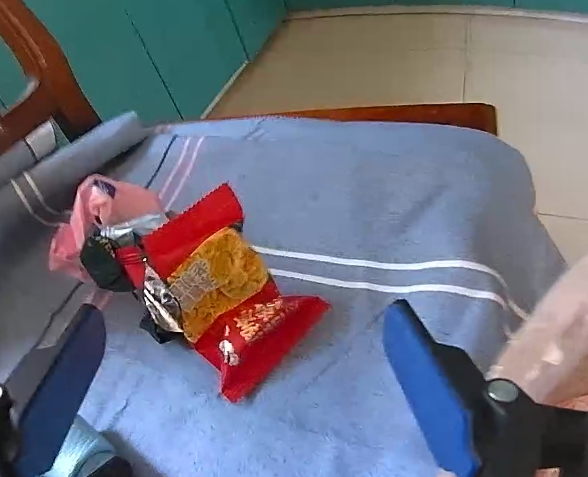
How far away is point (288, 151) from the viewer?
0.938 ft

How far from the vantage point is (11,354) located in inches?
9.64

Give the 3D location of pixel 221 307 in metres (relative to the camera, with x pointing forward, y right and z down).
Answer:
(0.197, -0.034, 0.034)

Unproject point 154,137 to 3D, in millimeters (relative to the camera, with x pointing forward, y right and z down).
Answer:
(356, -126, -91)

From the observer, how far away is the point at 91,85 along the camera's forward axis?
74.7 centimetres

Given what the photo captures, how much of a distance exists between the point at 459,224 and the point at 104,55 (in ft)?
2.707

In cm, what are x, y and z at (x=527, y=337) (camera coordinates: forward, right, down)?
(12.3, 8.0, 3.5)

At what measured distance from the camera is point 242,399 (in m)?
0.190

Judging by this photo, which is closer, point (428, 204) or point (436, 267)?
point (436, 267)

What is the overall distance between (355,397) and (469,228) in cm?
10.1

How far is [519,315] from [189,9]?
1.077m

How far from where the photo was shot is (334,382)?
0.599 feet

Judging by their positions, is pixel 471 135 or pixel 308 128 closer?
pixel 471 135

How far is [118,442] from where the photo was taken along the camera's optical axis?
0.618ft

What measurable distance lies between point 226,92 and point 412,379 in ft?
3.973

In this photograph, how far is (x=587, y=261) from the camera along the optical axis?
12.9cm

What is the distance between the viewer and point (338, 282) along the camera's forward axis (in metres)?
0.215

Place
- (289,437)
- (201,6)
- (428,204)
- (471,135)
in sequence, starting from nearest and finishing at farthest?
(289,437)
(428,204)
(471,135)
(201,6)

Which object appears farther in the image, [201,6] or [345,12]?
[345,12]

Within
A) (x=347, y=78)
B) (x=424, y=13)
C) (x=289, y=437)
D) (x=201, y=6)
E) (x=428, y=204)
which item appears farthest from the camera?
(x=424, y=13)

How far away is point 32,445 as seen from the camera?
0.062 m

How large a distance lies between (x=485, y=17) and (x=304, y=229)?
1.329 metres

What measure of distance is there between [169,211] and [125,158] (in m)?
0.106
